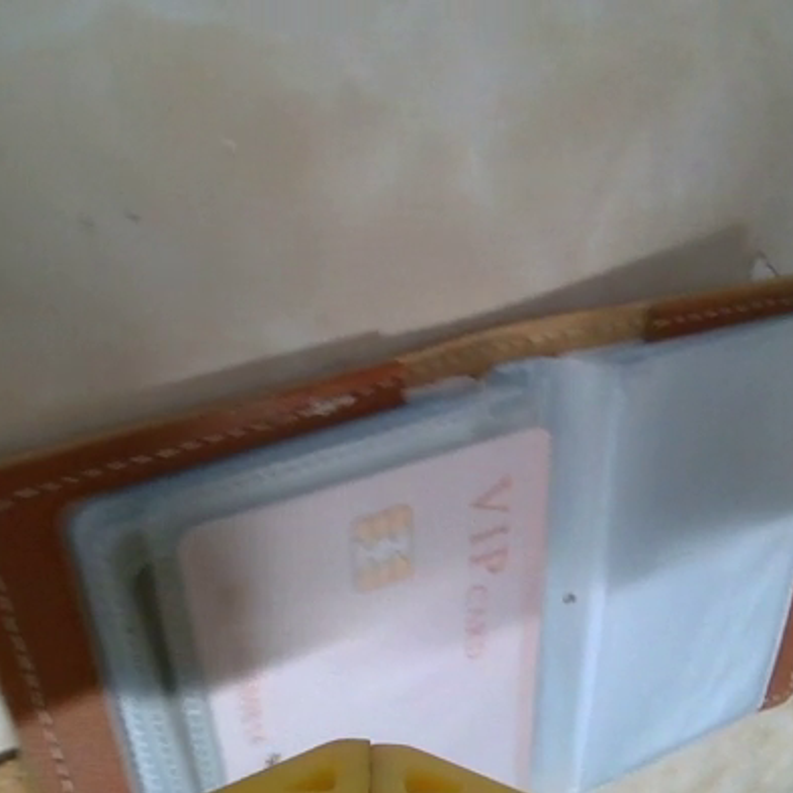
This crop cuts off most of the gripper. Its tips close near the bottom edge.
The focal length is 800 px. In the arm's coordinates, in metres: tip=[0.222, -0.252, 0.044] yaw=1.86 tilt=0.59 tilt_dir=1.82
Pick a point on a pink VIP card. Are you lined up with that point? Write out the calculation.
Pink VIP card: at (379, 607)
Going straight down, the gripper lands at: (290, 687)
Gap right in the image ≈ 0.014 m
Gap up in the image ≈ 0.008 m
Image right, in the arm's axes = (cos(yaw), sin(yaw)) = (cos(1.86), sin(1.86)) = (-0.285, 0.958)
Image up, in the arm's axes = (-sin(yaw), cos(yaw)) = (-0.958, -0.285)
Move = gap right × image right + gap up × image up = 0.014 × (-0.285, 0.958) + 0.008 × (-0.958, -0.285) = (-0.012, 0.011) m
New position = tip + move = (0.222, -0.252) + (-0.012, 0.011) = (0.210, -0.241) m
Distance to move = √((-0.012)² + 0.011²) = 0.016 m
Lined up (within 0.02 m)? 0.016 < 0.02, so yes
